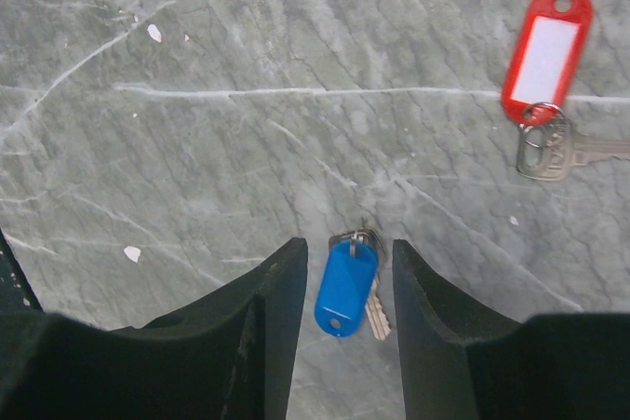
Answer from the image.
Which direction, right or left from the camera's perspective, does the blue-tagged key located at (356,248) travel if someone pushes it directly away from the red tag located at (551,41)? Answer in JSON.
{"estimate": "left"}
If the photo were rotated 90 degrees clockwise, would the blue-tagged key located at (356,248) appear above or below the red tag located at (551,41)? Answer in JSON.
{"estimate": "above"}
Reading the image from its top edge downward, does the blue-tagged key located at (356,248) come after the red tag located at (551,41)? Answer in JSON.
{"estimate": "yes"}
